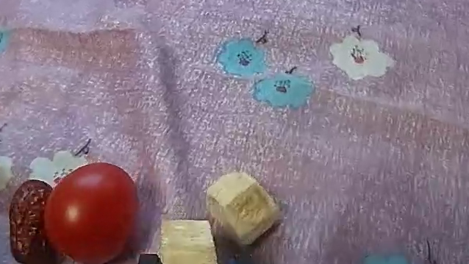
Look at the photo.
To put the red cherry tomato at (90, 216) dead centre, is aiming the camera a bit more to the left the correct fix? yes
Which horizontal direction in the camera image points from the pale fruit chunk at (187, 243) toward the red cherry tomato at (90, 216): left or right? left
